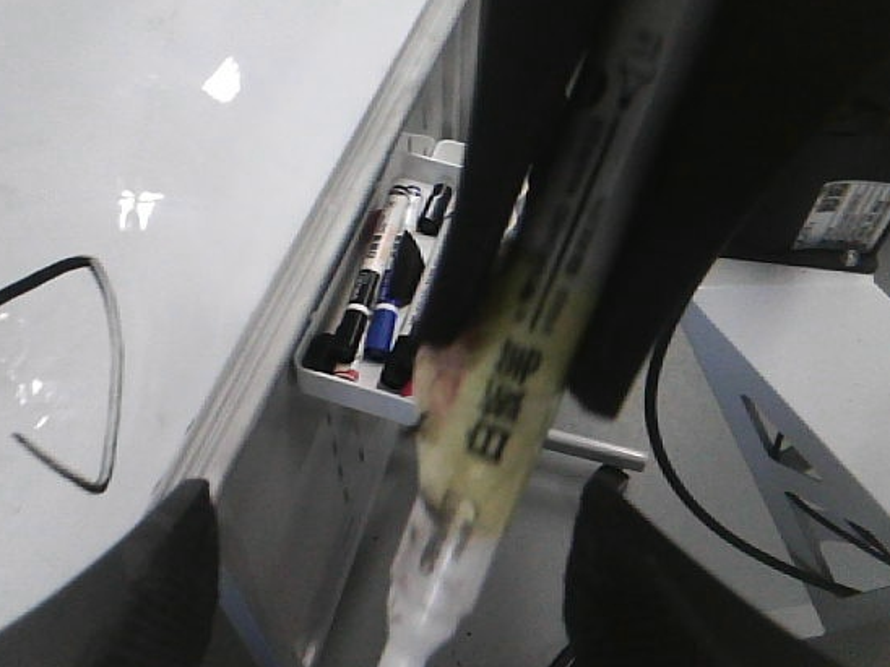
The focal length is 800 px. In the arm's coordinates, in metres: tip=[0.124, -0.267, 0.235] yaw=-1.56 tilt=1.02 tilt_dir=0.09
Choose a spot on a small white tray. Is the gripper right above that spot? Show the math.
Small white tray: pixel (364, 380)
Spot straight below the gripper: (396, 558)
Gap right in the image ≈ -0.043 m
Gap up in the image ≈ 0.214 m
Image right, in the arm's axes = (cos(yaw), sin(yaw)) = (cos(-1.56), sin(-1.56)) = (0.011, -1.000)
Image up, in the arm's axes = (-sin(yaw), cos(yaw)) = (1.000, 0.011)
Move = gap right * image right + gap up * image up = -0.043 * (0.011, -1.000) + 0.214 * (1.000, 0.011) = (0.214, 0.045) m
New position = tip + move = (0.124, -0.267) + (0.214, 0.045) = (0.338, -0.222) m
Length of the move = sqrt(0.214^2 + 0.045^2) = 0.219 m
Lined up (within 0.02 m)? 0.219 >= 0.02, so no
